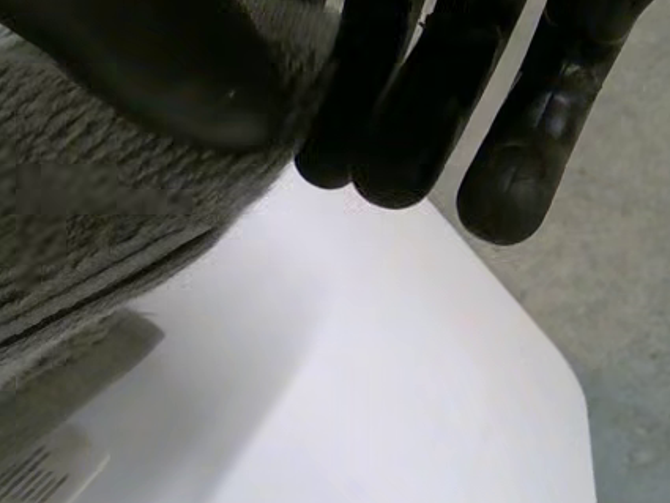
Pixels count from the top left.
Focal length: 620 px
**What is the depth value of the white label at pixel (21,483)? Answer in cm.**
17 centimetres

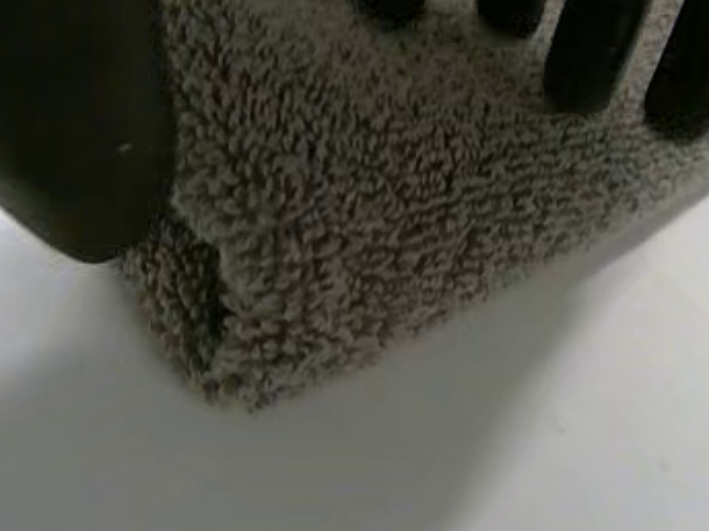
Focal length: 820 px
**What is the depth value of point (390,459)? Answer in cm.**
14 centimetres

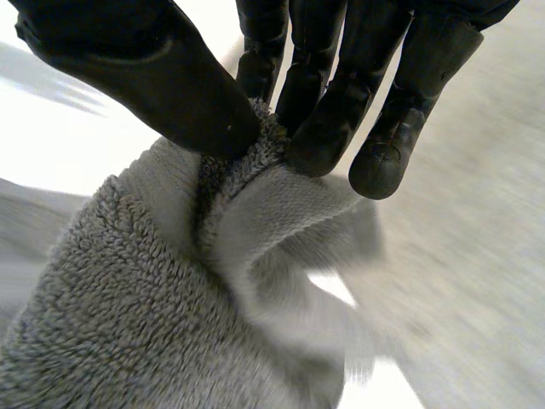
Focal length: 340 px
**What is the depth value of point (502,233)? Answer in cm.**
52 centimetres

